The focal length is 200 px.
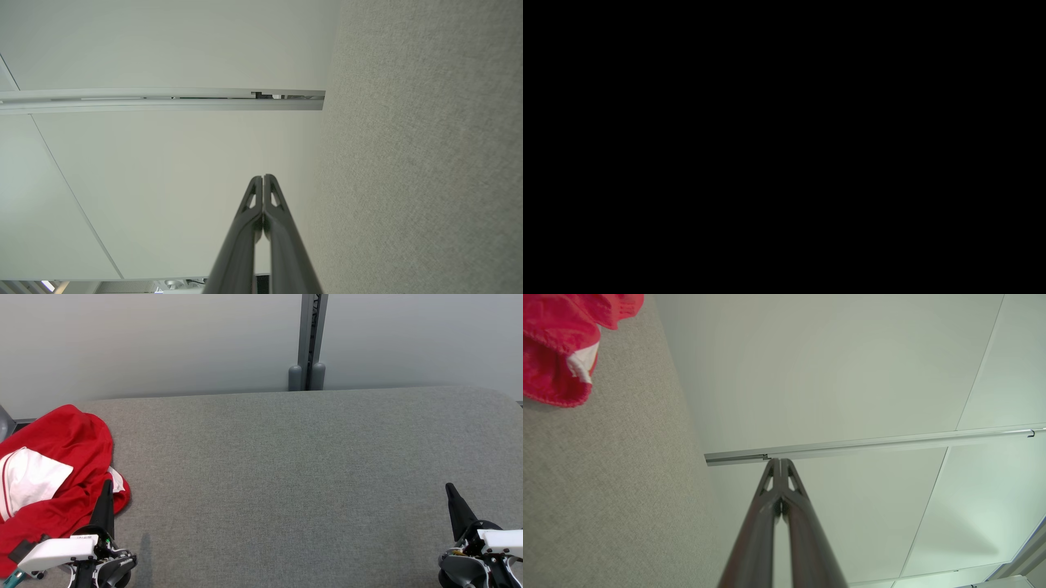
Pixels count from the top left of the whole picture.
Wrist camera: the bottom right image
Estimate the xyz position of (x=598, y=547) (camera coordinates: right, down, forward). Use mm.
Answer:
(-155, 82, 160)

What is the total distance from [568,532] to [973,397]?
1.066 m

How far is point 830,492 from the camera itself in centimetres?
91.3

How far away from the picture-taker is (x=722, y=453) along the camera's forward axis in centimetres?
76.9

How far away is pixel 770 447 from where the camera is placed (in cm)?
77.2

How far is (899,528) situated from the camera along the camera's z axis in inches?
42.61

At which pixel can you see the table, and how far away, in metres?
(605, 478), 0.174 metres

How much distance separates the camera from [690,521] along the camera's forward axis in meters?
0.329

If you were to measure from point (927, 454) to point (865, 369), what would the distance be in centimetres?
48.7

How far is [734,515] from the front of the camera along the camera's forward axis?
940 mm

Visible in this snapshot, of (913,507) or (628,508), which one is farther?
(913,507)

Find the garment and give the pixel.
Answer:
(551,342)

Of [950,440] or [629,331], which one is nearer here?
[629,331]

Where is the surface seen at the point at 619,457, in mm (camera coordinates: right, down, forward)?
(-163, 9, 193)

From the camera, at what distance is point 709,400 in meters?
0.659

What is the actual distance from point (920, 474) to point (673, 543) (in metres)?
0.990

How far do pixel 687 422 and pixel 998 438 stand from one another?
3.795 ft

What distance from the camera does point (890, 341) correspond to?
60.6 centimetres

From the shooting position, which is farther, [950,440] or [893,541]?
[893,541]
